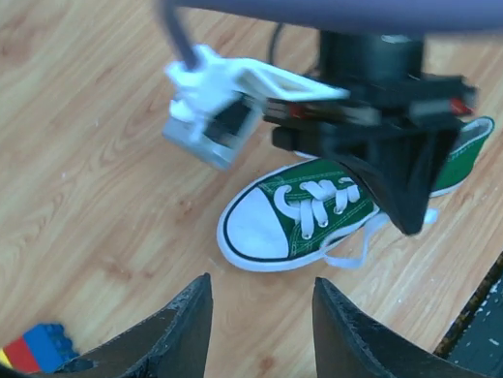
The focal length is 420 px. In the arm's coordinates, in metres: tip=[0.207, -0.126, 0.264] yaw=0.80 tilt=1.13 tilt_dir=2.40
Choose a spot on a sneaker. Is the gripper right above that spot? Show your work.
Sneaker: pixel (302, 207)
Where the gripper would land: (272, 318)
Offset right in the image ~ 0.026 m
Offset up in the image ~ 0.092 m
Image right, in the arm's axes = (cos(yaw), sin(yaw)) = (cos(0.80), sin(0.80)) = (0.697, 0.717)
Image up, in the arm's axes = (-sin(yaw), cos(yaw)) = (-0.717, 0.697)
Move = offset right * image right + offset up * image up = 0.026 * (0.697, 0.717) + 0.092 * (-0.717, 0.697) = (-0.048, 0.083) m
Target = tip + move = (0.207, -0.126) + (-0.048, 0.083) = (0.159, -0.043) m
Distance to move = sqrt((-0.048)**2 + 0.083**2) = 0.096 m
Lined up (within 0.02 m)? 0.096 >= 0.02, so no
